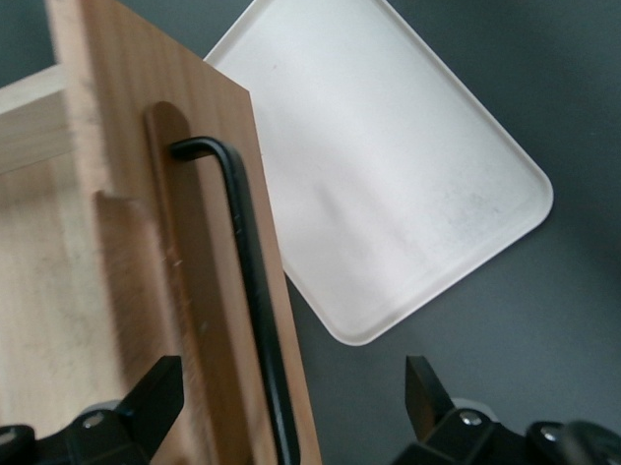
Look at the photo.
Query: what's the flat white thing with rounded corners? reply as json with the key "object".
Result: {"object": "tray"}
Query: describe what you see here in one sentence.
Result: a close-up of a light wooden drawer or cabinet with a black bar handle, next to a white rounded tray on a dark grey surface, with black gripper fingers at the bottom edge.
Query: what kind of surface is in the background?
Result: a plain dark grey surface
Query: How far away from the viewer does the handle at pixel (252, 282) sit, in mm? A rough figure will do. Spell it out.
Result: One hundred fifty-seven millimetres.
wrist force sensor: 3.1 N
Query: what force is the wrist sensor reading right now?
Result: 3.1 N
